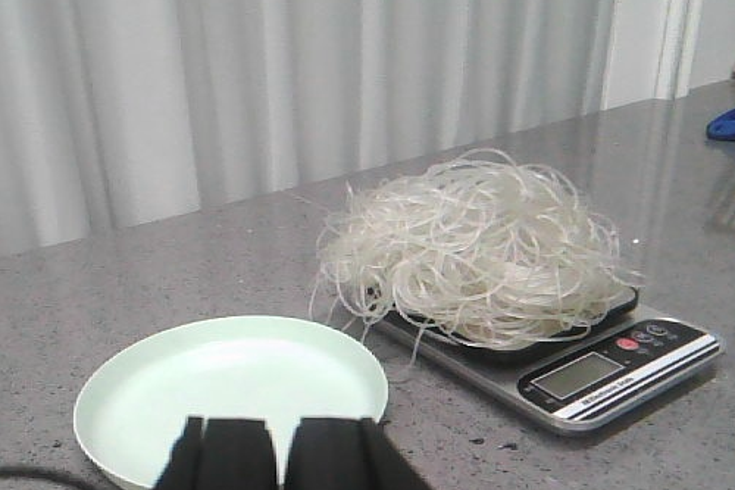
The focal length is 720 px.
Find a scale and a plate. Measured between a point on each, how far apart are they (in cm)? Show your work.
Scale: at (576, 384), depth ≈ 40.9 cm
Plate: at (278, 370), depth ≈ 48.0 cm
Difference across the image ≈ 16.9 cm
Depth difference = 48.0 - 40.9 = 7.1 cm
Total distance = √(difference across the image² + depth difference²) = √(16.9² + 7.1²) = 18.3 cm
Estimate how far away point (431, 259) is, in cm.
45.0
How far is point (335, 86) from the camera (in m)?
0.875
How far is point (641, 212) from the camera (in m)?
0.690
